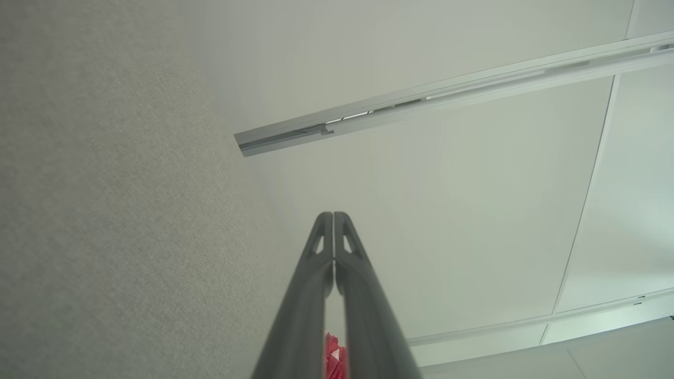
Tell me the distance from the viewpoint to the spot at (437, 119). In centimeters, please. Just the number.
68.8
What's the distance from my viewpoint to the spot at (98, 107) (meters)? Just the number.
0.164
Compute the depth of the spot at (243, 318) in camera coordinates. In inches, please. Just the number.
11.0
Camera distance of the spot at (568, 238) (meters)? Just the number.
0.939
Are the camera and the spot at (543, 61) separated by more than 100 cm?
No
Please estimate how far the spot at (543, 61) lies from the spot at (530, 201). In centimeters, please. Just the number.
43.6
